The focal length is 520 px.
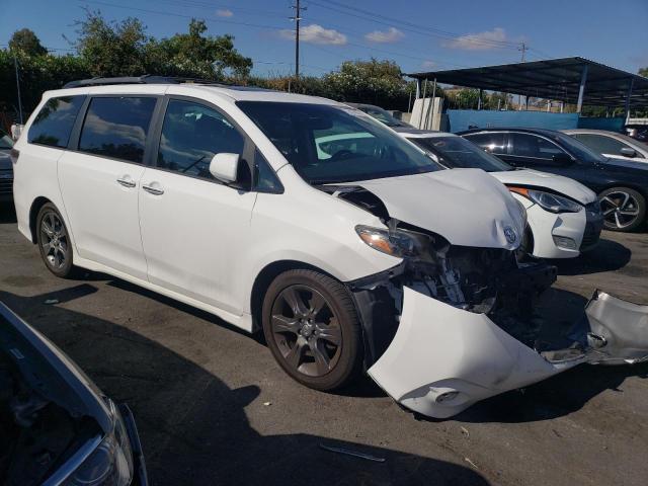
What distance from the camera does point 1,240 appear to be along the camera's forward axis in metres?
6.66

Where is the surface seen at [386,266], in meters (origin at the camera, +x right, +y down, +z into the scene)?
(0.34, 0.13, 2.80)

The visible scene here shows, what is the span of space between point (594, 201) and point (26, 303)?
20.2 ft

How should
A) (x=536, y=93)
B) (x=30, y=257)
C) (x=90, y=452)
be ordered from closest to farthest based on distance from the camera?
(x=90, y=452), (x=30, y=257), (x=536, y=93)

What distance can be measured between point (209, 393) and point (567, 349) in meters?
2.20

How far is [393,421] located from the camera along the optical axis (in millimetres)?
2932

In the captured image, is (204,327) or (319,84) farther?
(319,84)

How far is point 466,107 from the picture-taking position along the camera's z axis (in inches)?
1468

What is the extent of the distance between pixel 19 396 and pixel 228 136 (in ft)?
7.37

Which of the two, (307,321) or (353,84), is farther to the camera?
(353,84)

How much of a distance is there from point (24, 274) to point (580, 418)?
510 cm

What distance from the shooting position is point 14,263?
5629mm

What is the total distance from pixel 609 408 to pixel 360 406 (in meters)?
1.51

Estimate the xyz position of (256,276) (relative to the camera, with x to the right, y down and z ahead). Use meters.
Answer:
(-0.43, 0.22, 3.28)

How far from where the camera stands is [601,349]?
131 inches

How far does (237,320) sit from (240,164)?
104cm

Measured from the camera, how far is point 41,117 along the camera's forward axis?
5.06 meters

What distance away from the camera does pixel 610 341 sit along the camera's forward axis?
3457mm

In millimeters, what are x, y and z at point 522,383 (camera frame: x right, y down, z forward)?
(1079, 761, 2803)

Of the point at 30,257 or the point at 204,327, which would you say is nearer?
the point at 204,327

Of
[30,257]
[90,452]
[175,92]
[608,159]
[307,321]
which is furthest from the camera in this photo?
[608,159]

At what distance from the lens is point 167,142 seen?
3.85m

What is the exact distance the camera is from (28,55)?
1702cm
